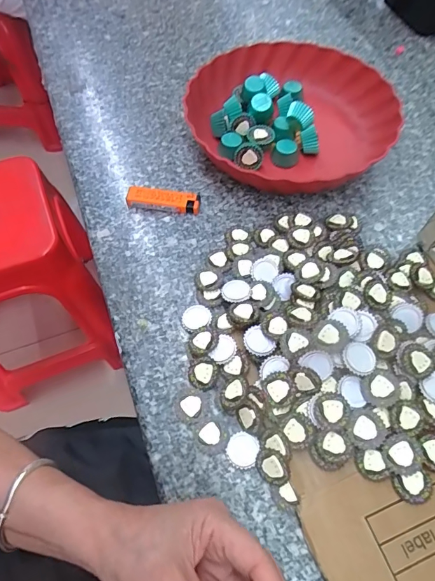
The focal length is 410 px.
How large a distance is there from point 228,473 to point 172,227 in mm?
252

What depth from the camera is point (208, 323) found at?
379 millimetres

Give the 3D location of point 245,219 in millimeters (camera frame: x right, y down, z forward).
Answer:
(30, -78, 449)

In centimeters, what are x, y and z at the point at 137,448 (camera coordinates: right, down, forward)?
(-8.7, 17.2, 44.4)

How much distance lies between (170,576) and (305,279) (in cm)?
25.2

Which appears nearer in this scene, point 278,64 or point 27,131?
point 278,64

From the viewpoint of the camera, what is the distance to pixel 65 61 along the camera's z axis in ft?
1.942

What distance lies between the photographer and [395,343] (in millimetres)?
337

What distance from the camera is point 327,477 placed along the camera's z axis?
0.309 meters

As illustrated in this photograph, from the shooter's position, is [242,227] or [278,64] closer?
[242,227]

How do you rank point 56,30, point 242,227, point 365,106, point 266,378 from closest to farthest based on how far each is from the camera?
point 266,378
point 242,227
point 365,106
point 56,30

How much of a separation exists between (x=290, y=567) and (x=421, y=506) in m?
0.106

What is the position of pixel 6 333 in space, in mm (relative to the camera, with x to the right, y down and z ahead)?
(-610, 124, 1185)

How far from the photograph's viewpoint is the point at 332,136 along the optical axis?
50.2 cm

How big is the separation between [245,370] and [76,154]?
1.115 ft

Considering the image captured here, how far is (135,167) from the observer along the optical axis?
0.490 meters

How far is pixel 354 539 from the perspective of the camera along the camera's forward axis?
0.959ft

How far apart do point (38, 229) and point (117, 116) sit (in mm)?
324

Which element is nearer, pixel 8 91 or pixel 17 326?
pixel 17 326

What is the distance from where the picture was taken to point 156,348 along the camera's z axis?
0.375 m

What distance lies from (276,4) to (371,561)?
0.756 meters

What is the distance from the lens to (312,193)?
18.20 inches

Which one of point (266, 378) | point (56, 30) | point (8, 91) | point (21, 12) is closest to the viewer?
point (266, 378)
